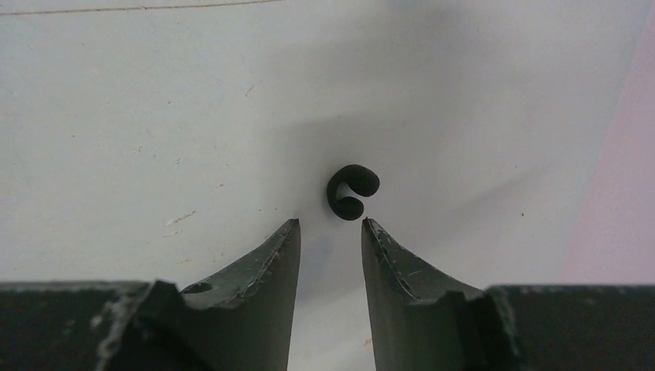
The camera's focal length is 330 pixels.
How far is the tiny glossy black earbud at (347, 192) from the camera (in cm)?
15.0
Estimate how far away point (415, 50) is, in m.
0.16
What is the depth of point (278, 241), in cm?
11.1
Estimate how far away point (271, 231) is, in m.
0.14
